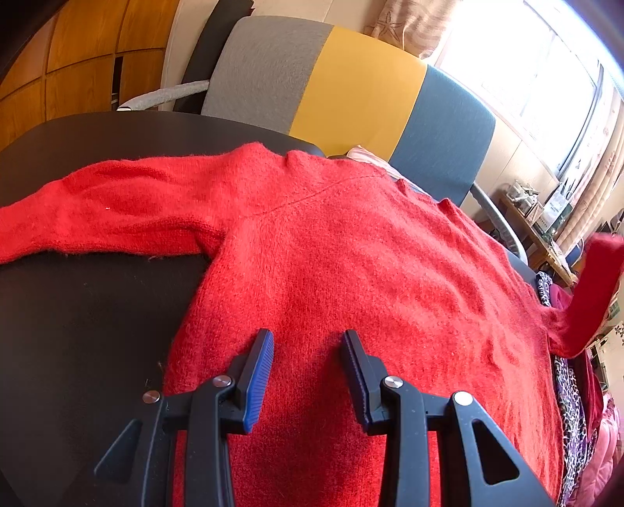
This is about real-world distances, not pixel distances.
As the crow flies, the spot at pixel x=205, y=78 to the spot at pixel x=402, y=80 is 821 millimeters.
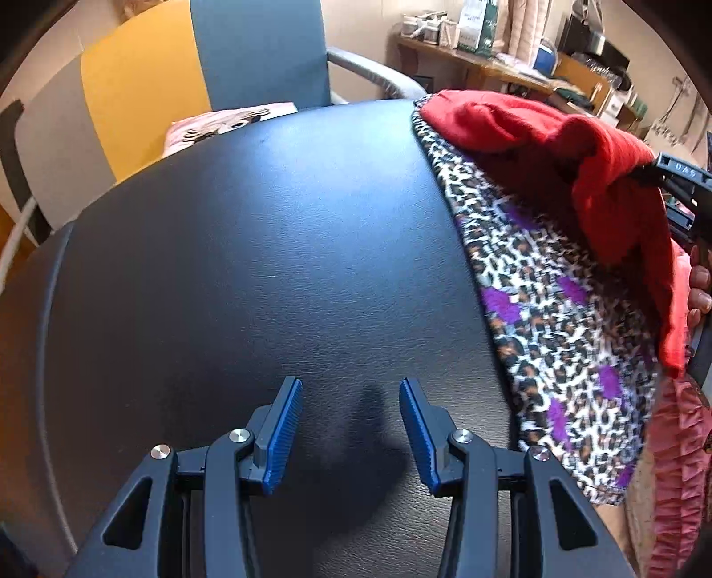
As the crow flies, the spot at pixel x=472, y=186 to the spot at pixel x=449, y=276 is 108 millimeters.
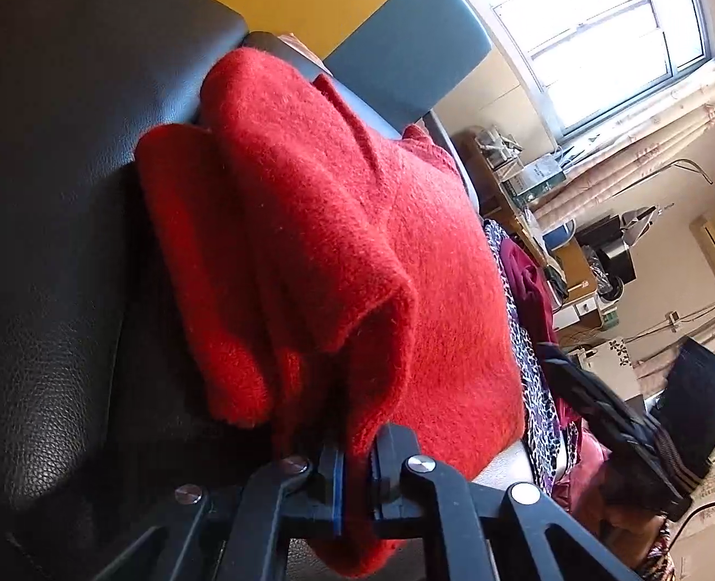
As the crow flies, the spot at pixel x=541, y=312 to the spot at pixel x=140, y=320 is 572 millimeters.
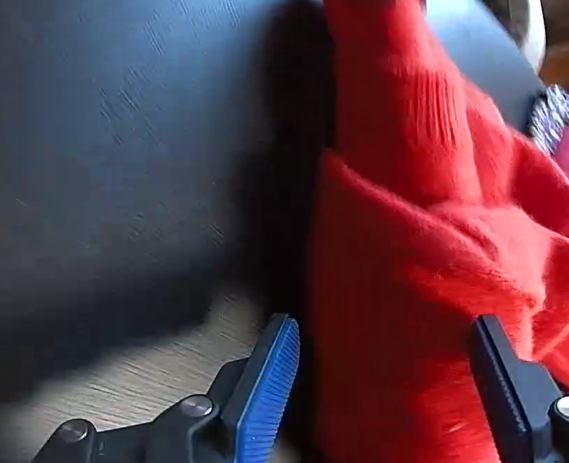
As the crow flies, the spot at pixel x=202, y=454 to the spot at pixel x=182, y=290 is 82 millimeters.
